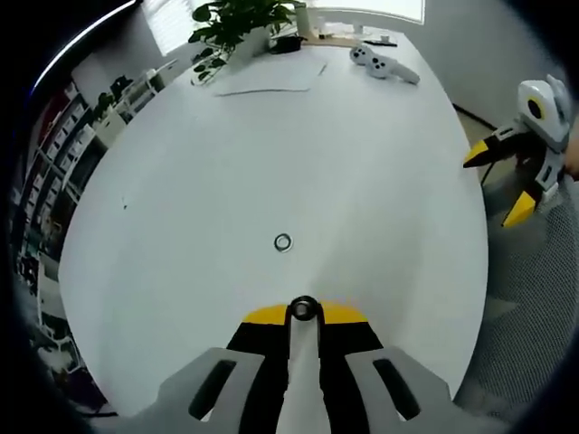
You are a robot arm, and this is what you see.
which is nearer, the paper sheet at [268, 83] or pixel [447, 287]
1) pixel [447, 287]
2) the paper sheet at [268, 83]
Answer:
1) pixel [447, 287]
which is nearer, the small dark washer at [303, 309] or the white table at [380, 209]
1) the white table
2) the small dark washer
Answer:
2) the small dark washer
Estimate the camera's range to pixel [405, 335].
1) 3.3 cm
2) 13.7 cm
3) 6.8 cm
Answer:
2) 13.7 cm
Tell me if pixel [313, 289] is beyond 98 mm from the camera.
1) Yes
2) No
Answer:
1) Yes
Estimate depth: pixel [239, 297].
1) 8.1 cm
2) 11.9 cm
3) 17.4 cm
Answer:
3) 17.4 cm
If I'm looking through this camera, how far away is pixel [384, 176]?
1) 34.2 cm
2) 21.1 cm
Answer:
2) 21.1 cm
